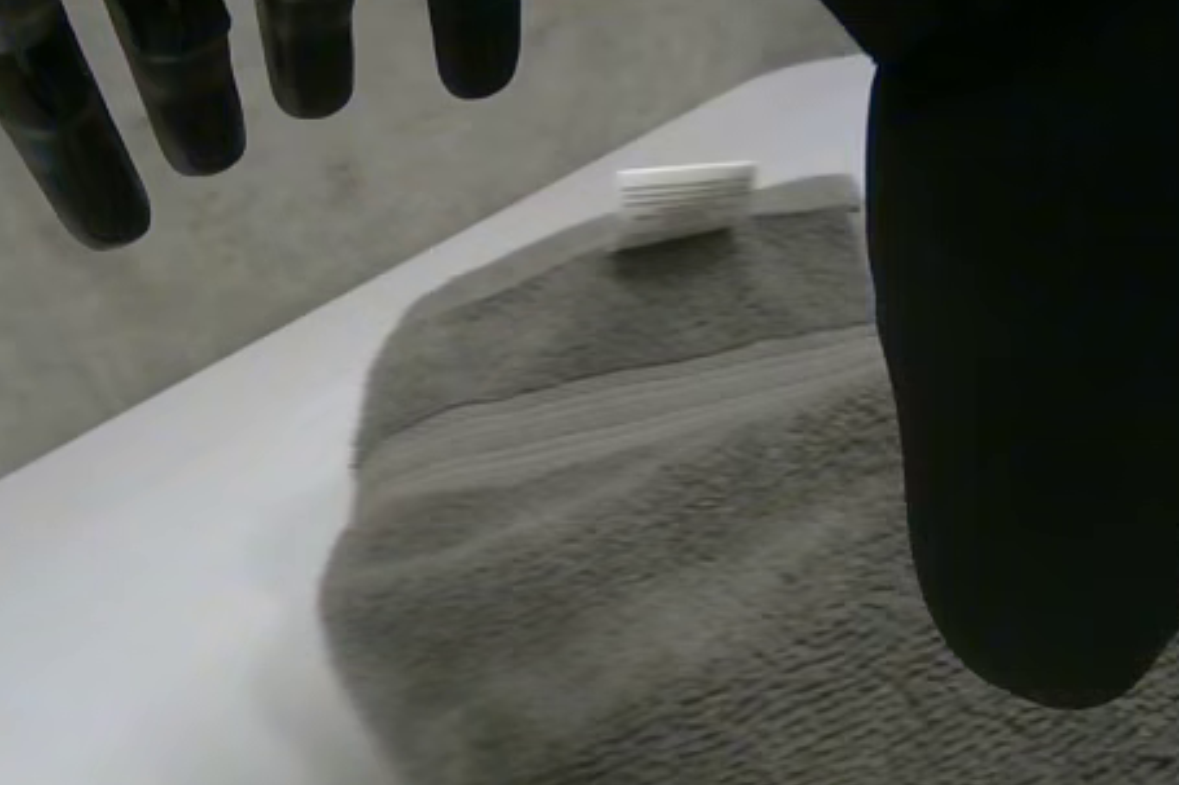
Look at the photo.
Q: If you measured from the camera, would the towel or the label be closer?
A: The towel.
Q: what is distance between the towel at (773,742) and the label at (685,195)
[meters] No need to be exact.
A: 0.20 metres.
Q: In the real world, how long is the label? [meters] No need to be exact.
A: 0.05 metres.
